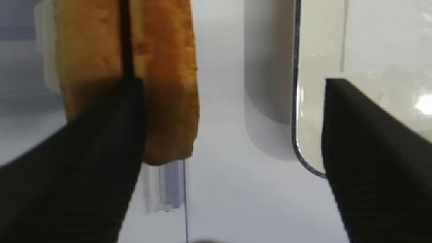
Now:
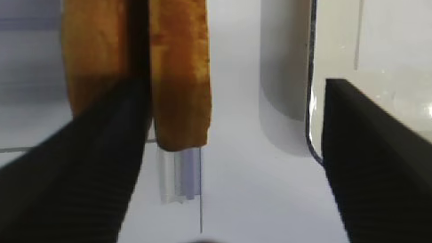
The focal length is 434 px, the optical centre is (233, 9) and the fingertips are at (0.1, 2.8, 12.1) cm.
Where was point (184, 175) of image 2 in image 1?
[169, 183]
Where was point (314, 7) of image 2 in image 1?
[298, 11]
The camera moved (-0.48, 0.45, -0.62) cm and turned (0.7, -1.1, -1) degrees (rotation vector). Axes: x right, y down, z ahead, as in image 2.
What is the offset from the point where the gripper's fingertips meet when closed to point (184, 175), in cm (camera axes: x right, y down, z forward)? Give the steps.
In image 1: (169, 183)
Lens distortion: small, but there's too little parallax to triangulate reliably
Depth ≈ 25.9 cm
Right of the camera = (x − centre x) × depth / focal length = (184 − 233) × 25.9 / 434 = -2.9 cm
Down from the camera = (y − centre y) × depth / focal length = (175 − 9) × 25.9 / 434 = 9.9 cm
From the fingertips = (right, down, depth) − fingertips = (-2.9, 9.9, 25.9) − (0.1, 2.8, 12.1) = (-3.0, 7.1, 13.8) cm
Between the fingers? no
